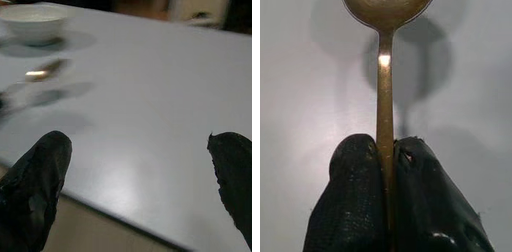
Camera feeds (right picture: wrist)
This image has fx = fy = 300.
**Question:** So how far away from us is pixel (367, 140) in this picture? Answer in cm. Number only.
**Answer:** 9.2

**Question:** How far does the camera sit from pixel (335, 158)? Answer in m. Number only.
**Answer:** 0.087

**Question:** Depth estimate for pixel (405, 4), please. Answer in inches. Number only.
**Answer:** 4.9

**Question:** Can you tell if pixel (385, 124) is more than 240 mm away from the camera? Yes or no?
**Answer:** no

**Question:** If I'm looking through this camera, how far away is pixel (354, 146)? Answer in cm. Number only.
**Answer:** 8.8

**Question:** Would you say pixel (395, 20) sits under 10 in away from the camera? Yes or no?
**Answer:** yes

